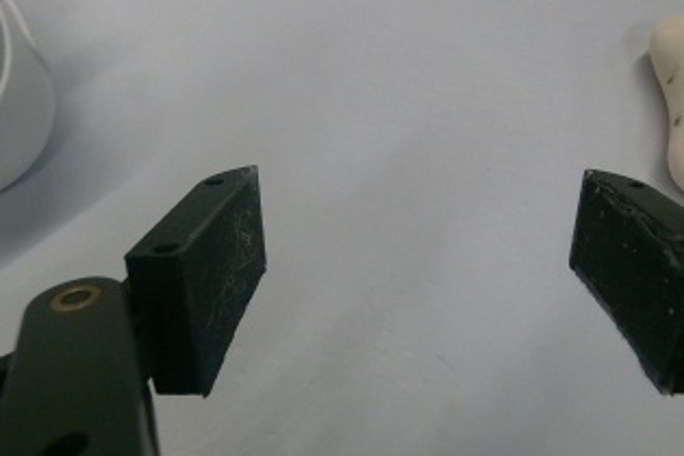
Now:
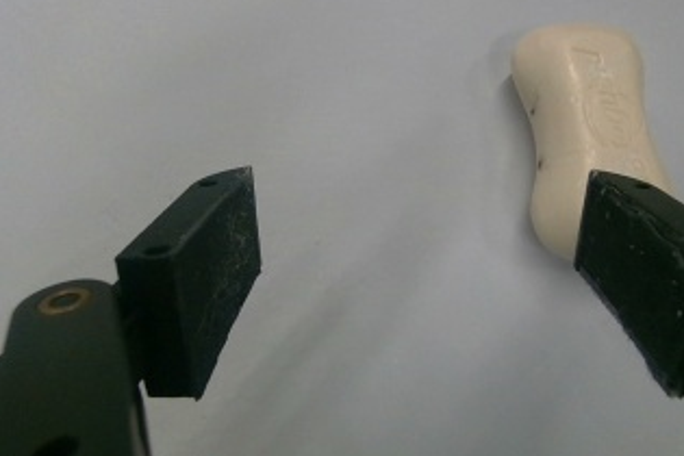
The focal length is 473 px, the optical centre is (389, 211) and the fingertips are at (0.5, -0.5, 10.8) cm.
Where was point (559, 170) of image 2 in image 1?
out of view
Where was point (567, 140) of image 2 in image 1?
out of view
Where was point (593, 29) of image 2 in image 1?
out of view
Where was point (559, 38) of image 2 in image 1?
out of view
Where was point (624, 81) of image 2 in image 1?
out of view
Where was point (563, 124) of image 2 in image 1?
out of view
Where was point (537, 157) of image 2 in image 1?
[672, 117]
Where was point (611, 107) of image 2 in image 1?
out of view
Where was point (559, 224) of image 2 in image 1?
out of view
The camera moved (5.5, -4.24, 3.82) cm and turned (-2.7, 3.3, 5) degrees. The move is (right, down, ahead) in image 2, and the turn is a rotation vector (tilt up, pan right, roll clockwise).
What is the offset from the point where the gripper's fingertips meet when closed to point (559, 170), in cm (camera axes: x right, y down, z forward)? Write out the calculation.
In image 1: out of view, so can't triangulate
Estimated depth ≈ 16.2 cm
Right of the camera = (x - centre x) × depth / focal length = (559 - 389) × 16.2 / 473 = 5.8 cm
Down from the camera = (y - centre y) × depth / focal length = (170 - 211) × 16.2 / 473 = -1.4 cm
From the fingertips = (right, down, depth) - fingertips = (5.8, -1.4, 16.2) - (0.5, -0.5, 10.8) = (5.3, -0.9, 5.4) cm
Would the fingertips close on that exact spot? no
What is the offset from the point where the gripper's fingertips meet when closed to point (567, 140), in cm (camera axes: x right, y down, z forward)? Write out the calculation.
In image 1: out of view, so can't triangulate
Estimated depth ≈ 16.4 cm
Right of the camera = (x - centre x) × depth / focal length = (567 - 389) × 16.4 / 473 = 6.2 cm
Down from the camera = (y - centre y) × depth / focal length = (140 - 211) × 16.4 / 473 = -2.5 cm
From the fingertips = (right, down, depth) - fingertips = (6.2, -2.5, 16.4) - (0.5, -0.5, 10.8) = (5.7, -2.0, 5.6) cm
Would the fingertips close on that exact spot? no
